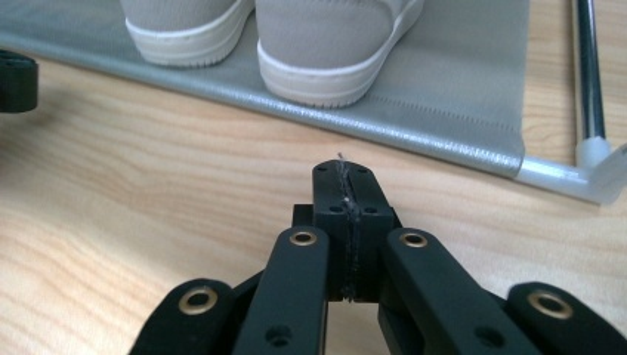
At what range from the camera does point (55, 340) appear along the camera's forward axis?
115 mm

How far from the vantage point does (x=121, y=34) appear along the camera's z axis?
0.692 ft

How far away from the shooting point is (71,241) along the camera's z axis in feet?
0.445

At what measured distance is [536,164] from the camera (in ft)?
0.428

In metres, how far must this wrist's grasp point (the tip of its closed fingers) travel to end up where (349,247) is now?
0.035

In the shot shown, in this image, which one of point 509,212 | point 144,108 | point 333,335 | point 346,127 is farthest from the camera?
point 144,108

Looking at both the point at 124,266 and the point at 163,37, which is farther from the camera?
the point at 163,37

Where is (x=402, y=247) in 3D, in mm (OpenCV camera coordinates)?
(20, 15, 70)

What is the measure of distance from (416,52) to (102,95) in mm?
181

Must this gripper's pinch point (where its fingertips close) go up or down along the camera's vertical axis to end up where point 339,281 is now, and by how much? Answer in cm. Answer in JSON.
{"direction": "down", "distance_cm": 1.9}

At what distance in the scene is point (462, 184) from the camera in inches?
5.45

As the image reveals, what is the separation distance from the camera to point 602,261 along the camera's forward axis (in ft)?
0.388

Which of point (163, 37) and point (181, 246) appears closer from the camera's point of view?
point (181, 246)

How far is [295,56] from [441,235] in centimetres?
9.8

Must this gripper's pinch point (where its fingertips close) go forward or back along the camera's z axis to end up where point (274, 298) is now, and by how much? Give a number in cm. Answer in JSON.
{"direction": "back", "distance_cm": 5.8}

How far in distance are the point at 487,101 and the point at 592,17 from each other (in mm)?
95

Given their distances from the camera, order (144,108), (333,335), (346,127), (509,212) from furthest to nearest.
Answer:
(144,108)
(346,127)
(509,212)
(333,335)

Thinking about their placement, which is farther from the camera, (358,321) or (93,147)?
(93,147)

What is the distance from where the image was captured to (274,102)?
16.2 centimetres

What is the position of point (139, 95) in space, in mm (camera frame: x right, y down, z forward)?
(-98, -46, 181)

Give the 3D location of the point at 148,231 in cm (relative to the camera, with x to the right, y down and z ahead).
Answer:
(-7.0, 2.3, 13.6)

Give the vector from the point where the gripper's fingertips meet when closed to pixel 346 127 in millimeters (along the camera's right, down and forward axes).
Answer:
(7, -30, 40)

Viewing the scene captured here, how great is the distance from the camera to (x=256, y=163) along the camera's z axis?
5.96 inches

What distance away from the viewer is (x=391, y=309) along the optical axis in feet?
0.243

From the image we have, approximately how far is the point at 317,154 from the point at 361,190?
6.6 cm

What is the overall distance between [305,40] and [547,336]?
12.7 cm

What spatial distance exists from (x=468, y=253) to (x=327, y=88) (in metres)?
0.092
